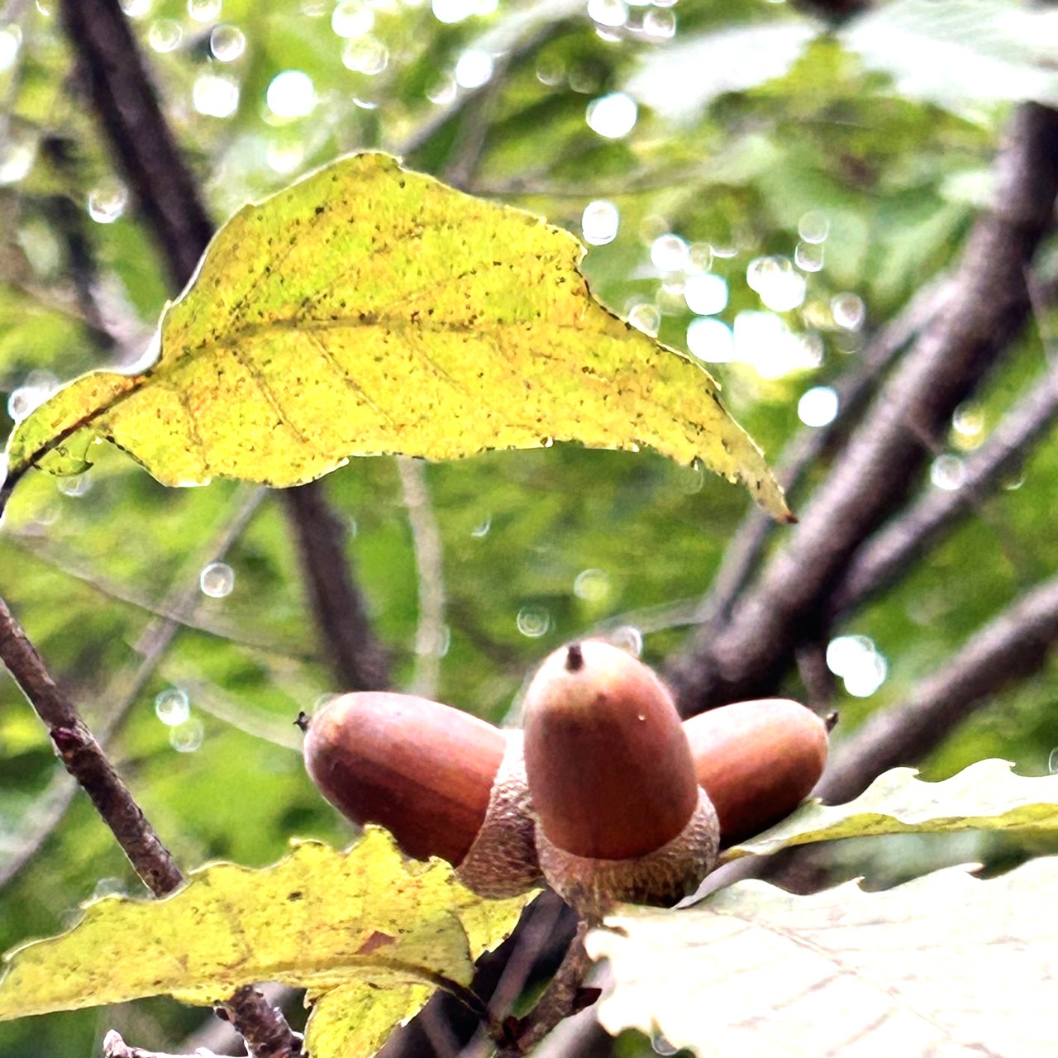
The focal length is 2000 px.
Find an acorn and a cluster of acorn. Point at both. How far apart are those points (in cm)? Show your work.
Acorn: at (614, 782), depth: about 17.0 cm
Cluster of acorn: at (569, 780), depth: about 17.0 cm
Difference across the image: about 0.4 cm
Depth difference = 17.0 - 17.0 = 0.0 cm
Straight-line distance = sqrt(difference across the image^2 + depth difference^2) = sqrt(0.4^2 + 0.0^2) = 0.4 cm
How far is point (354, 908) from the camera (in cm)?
16.8
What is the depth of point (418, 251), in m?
0.176
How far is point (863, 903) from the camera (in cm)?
16.4
